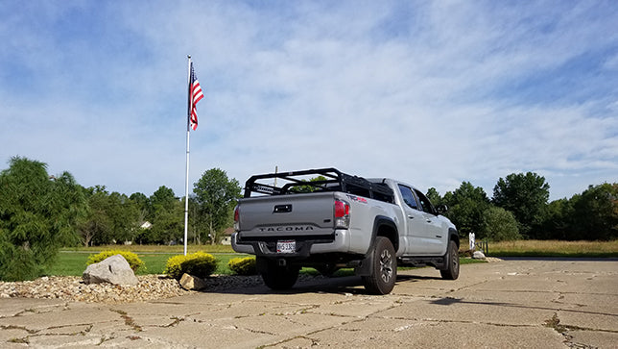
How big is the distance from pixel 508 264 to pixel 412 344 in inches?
607

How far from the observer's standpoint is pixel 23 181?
31.8 ft

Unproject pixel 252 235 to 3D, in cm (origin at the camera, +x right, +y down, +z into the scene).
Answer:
(-93, 101, 770)

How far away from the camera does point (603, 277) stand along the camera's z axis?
1102 centimetres

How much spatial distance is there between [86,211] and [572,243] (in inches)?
1558

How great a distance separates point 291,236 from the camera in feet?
24.0

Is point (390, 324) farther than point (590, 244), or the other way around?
point (590, 244)

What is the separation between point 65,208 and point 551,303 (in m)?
9.46

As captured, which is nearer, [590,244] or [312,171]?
[312,171]

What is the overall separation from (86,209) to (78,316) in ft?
17.5

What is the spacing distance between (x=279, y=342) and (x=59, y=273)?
12.8m

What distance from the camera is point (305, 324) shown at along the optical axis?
16.3 ft

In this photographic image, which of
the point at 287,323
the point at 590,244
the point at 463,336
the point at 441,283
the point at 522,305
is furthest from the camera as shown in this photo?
the point at 590,244

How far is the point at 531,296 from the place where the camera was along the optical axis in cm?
709

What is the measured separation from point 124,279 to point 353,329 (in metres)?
5.41

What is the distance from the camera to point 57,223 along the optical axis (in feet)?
32.2

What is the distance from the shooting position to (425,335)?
431 centimetres

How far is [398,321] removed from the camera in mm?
5020

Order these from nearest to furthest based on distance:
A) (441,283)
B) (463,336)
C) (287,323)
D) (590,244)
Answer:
(463,336) < (287,323) < (441,283) < (590,244)

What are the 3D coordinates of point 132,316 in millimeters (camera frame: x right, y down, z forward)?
(-2163, 1744, 5676)

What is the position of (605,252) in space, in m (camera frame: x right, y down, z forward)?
(20.66, 5.42, 32.25)

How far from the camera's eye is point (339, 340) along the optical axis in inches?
164
